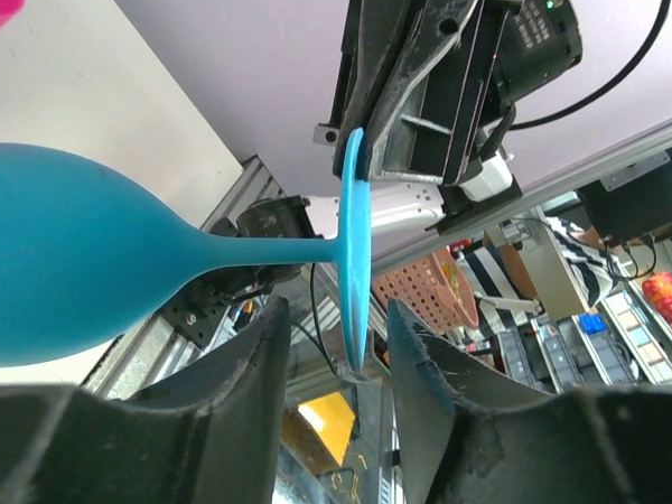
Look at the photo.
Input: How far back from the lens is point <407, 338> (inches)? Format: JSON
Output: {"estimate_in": 4.1}
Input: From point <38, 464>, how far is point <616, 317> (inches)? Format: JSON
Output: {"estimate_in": 175.5}
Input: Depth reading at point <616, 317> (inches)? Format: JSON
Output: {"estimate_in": 145.9}
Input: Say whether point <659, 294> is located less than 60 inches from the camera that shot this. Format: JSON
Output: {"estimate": false}
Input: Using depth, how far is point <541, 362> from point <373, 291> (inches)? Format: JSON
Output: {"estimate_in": 151.8}
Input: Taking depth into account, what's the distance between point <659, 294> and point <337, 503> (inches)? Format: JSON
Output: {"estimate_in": 152.3}
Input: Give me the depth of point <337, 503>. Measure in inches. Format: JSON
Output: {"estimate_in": 22.4}
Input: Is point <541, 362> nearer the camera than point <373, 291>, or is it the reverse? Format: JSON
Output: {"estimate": "point <373, 291>"}
